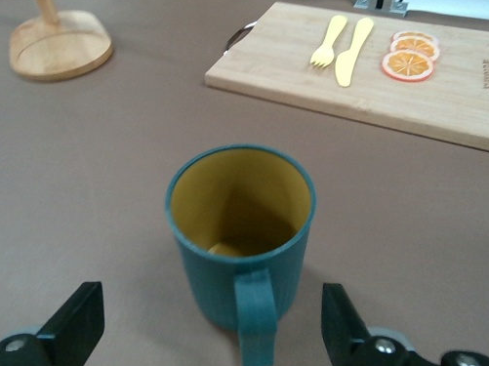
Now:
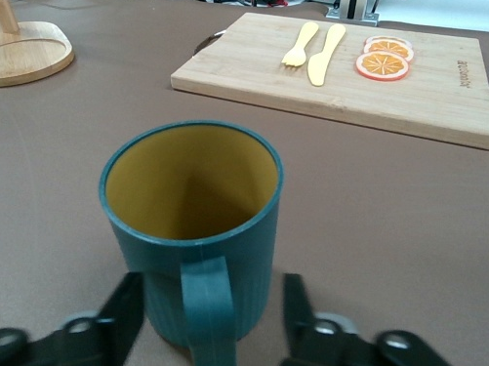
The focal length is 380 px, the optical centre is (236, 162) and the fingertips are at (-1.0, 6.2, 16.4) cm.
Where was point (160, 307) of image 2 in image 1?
[211, 301]
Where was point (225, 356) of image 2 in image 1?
[267, 344]
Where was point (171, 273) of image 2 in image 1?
[224, 279]
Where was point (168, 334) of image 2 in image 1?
[216, 320]
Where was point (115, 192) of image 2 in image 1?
[175, 207]
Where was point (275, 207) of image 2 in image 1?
[309, 228]
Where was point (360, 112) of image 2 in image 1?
[384, 115]
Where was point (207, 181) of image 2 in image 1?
[247, 191]
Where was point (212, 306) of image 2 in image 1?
[260, 309]
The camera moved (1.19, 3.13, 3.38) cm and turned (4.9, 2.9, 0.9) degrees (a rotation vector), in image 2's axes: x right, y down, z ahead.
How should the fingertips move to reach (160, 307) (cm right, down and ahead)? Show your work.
Same point in image 1: (211, 301)
Lens distortion: small
Without the rotation = (211, 301) rotated by (-4.9, -2.9, -0.9) degrees = (193, 340)
Parallax in x = 193 - 160 = 33 px
Pixels from centre = 193 - 236 = -43 px
Depth = (focal length · move right - pixels from centre · move ahead) / parallax = (380 · 1.19 - (-43) · 3.38) / 33 = (452.2 - (-145.34)) / 33 = 597.54 / 33 = 18.1 cm
Right of the camera = (x - centre x) · depth / focal length = (160 - 236) · 18.1 / 380 = -3.6 cm
Down from the camera = (y - centre y) · depth / focal length = (307 - 162) · 18.1 / 380 = 6.9 cm
Offset = (right, down, depth) - fingertips = (-3.6, 6.9, 18.1) - (-1.0, 6.2, 16.4) = (-2.6, 0.7, 1.7) cm
Is that point where the fingertips would close? no
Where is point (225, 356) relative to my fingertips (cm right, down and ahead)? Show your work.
Same point in image 1: (267, 344)
Lens distortion: small
Without the rotation = (267, 344) rotated by (-4.9, -2.9, -0.9) degrees = (252, 385)
Parallax in y = 385 - 356 = 29 px
Pixels from centre = 385 - 162 = 223 px
Depth = (focal length · move down - pixels from centre · move ahead) / parallax = (380 · 3.13 - 223 · 3.38) / 29 = (1189.4 - 753.74) / 29 = 435.66 / 29 = 15.0 cm
Right of the camera = (x - centre x) · depth / focal length = (225 - 236) · 15.0 / 380 = -0.4 cm
Down from the camera = (y - centre y) · depth / focal length = (356 - 162) · 15.0 / 380 = 7.7 cm
Offset = (right, down, depth) - fingertips = (-0.4, 7.7, 15.0) - (-1.0, 6.2, 16.4) = (0.6, 1.5, -1.4) cm
Is that point where the fingertips would close? maybe
